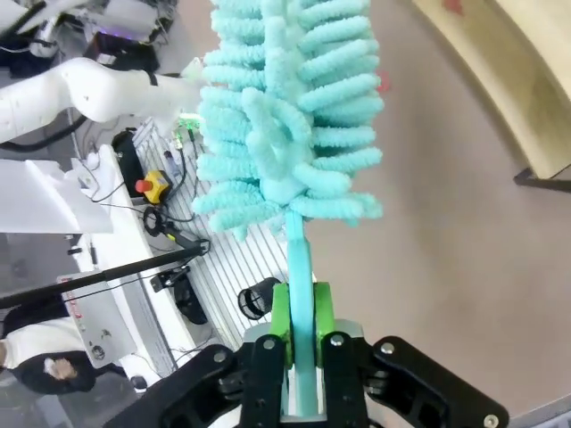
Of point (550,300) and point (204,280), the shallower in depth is point (550,300).
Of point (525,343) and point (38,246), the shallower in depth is point (525,343).
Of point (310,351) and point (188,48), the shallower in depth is point (310,351).
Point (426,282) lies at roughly 484mm from the camera.
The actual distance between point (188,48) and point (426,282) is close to 1990mm.
